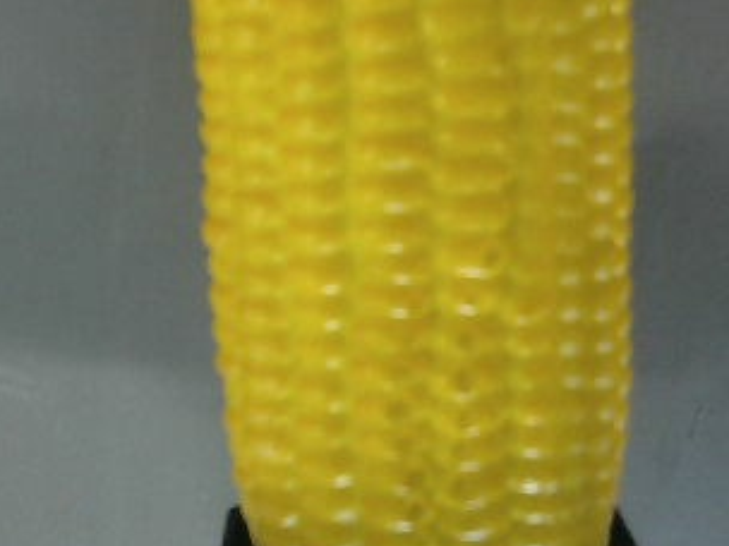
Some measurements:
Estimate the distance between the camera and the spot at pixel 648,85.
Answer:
That's 175 mm.
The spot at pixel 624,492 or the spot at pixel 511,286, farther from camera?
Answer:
The spot at pixel 624,492 is more distant.
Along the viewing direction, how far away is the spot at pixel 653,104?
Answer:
About 176 mm.
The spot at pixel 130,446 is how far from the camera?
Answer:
199 mm or so.
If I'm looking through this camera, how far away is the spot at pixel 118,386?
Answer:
195 mm from the camera.
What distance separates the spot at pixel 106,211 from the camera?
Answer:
It's roughly 185 mm from the lens.
